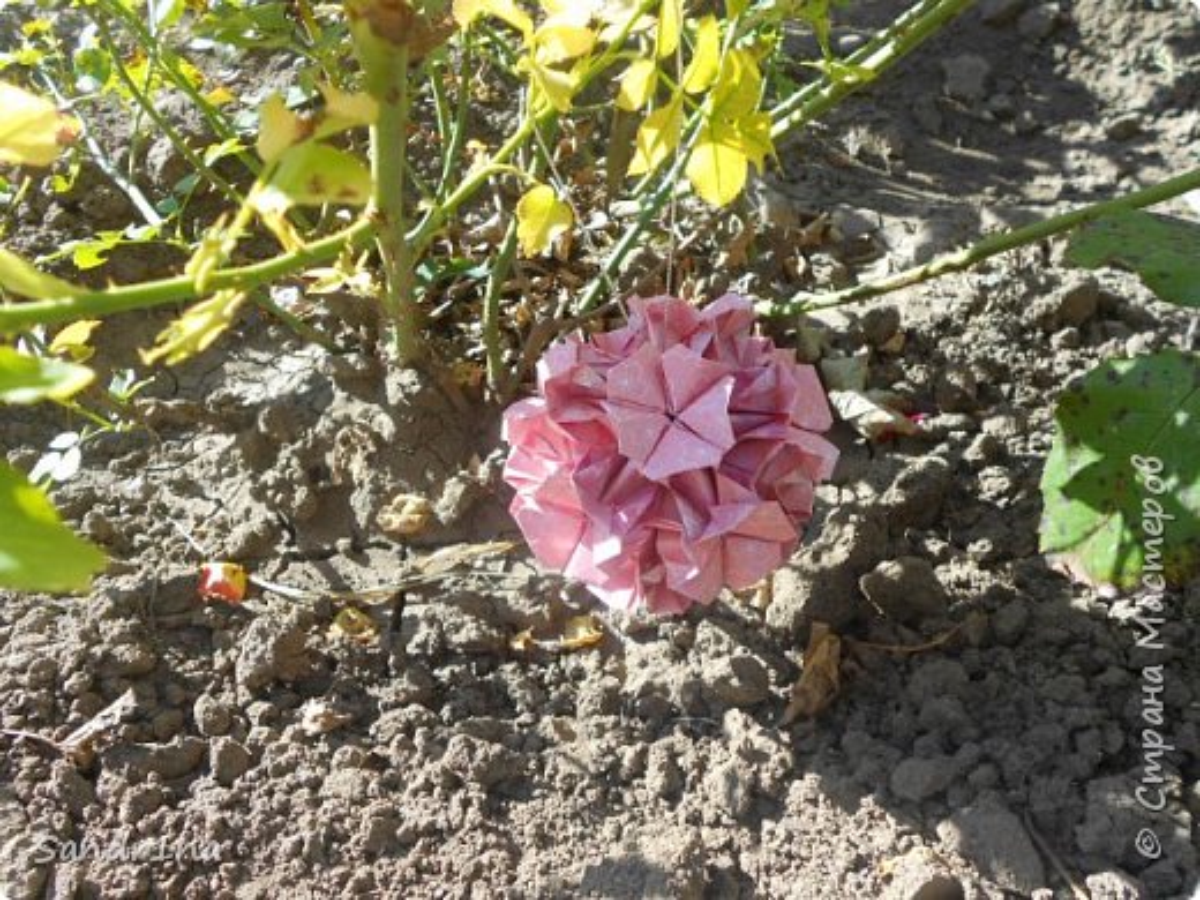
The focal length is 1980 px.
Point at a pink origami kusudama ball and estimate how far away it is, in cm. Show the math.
Position in the image: (668, 455)
Opposite edges: (522, 529), (818, 381)
Apparent size = √((818 - 522)² + (529 - 381)²) = 331 px
True size ≈ 8.9 cm
Distance from the camera = focal length × true size / apparent size = 1980 × 8.9 / 331 = 53.2 cm
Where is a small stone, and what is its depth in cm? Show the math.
Position in the image: (995, 843)
Opposite edges: (958, 811), (1041, 885)
Apparent size = √((1041 - 958)² + (885 - 811)²) = 111 px
True size ≈ 3.2 cm
Distance from the camera = focal length × true size / apparent size = 1980 × 3.2 / 111 = 57.1 cm
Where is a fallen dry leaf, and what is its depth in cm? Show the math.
Position in the image: (566, 640)
Opposite edges: (508, 645), (603, 628)
Apparent size = √((603 - 508)² + (645 - 628)²) = 97 px
True size ≈ 3.1 cm
Distance from the camera = focal length × true size / apparent size = 1980 × 3.1 / 97 = 63.3 cm
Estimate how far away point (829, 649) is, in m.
0.615
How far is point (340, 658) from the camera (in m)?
0.635
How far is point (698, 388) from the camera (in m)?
0.529
